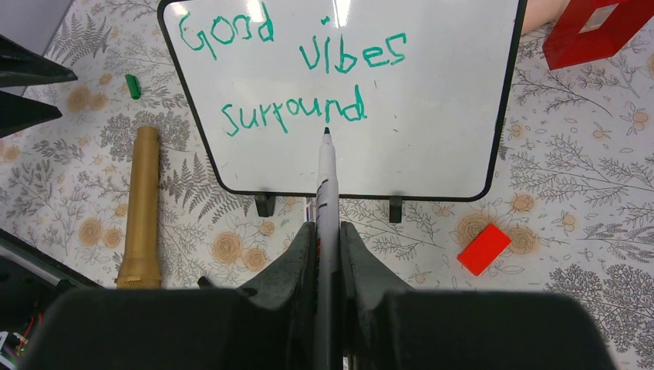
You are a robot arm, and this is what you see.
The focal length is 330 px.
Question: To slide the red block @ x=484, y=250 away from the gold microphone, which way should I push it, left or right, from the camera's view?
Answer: Right

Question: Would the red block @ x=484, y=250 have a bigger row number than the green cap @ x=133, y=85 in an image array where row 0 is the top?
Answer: Yes

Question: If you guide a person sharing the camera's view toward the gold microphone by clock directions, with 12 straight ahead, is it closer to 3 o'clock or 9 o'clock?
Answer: 9 o'clock

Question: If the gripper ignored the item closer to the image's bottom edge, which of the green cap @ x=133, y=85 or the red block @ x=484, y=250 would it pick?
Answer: The green cap

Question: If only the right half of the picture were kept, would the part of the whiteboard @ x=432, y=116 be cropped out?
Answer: No

